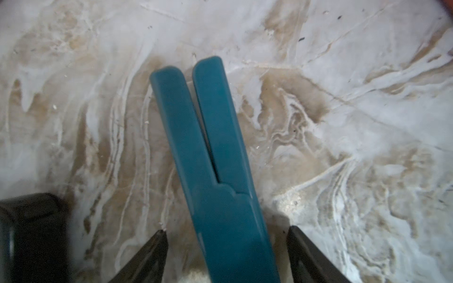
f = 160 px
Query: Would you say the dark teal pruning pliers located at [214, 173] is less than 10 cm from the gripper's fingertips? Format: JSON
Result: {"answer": true}
